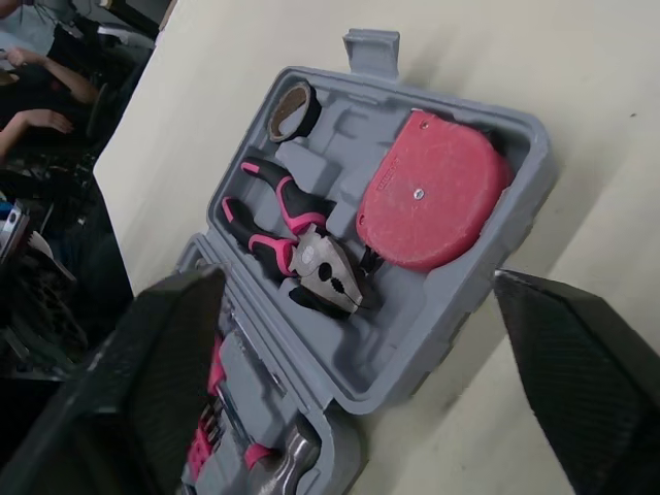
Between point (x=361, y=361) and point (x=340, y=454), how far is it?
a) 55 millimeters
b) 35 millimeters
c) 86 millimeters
b
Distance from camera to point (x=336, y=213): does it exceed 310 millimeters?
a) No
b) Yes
a
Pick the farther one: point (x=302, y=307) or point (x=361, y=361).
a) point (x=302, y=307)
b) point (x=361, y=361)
a
